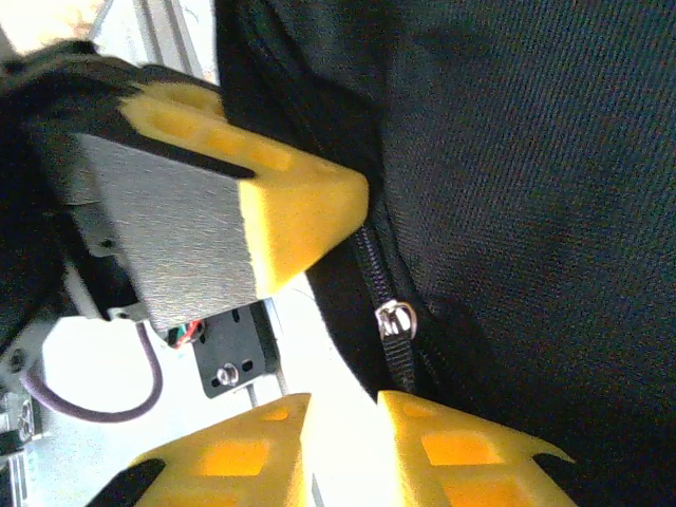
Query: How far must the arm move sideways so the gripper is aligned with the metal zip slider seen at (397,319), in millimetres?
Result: right: 15
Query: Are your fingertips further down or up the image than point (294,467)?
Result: up
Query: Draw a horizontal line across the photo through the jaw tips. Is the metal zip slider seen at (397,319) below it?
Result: no
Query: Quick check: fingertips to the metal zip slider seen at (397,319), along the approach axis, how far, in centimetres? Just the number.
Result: 2.5
